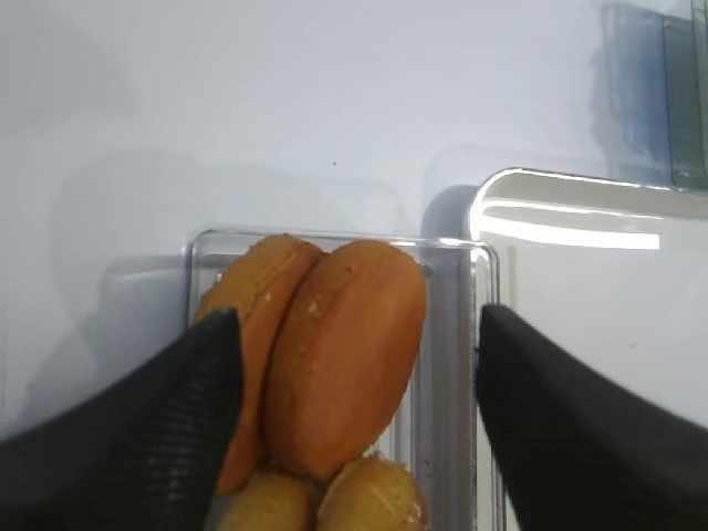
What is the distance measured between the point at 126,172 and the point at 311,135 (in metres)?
0.09

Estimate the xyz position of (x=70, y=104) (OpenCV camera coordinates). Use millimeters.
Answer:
(-126, -60, 242)

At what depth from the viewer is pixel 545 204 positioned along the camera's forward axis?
12.37 inches

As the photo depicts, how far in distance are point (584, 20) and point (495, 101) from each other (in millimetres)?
93

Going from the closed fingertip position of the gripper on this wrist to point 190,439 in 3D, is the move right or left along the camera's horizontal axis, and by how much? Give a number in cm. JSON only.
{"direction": "left", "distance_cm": 2.8}

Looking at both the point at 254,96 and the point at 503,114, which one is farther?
the point at 503,114

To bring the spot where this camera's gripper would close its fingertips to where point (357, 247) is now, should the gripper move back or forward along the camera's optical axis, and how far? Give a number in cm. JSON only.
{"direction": "forward", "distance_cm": 8.2}

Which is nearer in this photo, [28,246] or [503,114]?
[28,246]

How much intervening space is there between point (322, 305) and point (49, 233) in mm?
131

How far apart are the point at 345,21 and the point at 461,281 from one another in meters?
0.15

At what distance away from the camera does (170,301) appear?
0.24m

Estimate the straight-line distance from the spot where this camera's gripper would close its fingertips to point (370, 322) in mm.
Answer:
83

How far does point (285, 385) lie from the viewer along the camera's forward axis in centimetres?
18.0

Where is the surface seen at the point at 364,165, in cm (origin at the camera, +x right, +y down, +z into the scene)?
(0.5, -4.0, 28.5)

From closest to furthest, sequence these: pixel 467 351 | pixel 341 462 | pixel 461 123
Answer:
pixel 341 462 → pixel 467 351 → pixel 461 123

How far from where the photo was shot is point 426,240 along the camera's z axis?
289 millimetres

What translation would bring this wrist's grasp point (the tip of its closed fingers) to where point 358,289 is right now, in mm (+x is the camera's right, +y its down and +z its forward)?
(0, -10, 72)

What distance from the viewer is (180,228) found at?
250 mm

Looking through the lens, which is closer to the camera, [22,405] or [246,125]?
[22,405]

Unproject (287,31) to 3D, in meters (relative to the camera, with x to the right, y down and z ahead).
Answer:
(-0.035, -0.108, 0.282)

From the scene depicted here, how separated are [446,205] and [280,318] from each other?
0.14 metres

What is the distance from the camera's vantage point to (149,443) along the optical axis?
71 mm

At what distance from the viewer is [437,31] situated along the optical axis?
1.024 ft

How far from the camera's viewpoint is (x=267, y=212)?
0.26m

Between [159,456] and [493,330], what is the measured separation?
6.5cm

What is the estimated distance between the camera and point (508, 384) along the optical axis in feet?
0.34

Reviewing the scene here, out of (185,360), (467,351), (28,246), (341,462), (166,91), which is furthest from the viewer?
(467,351)
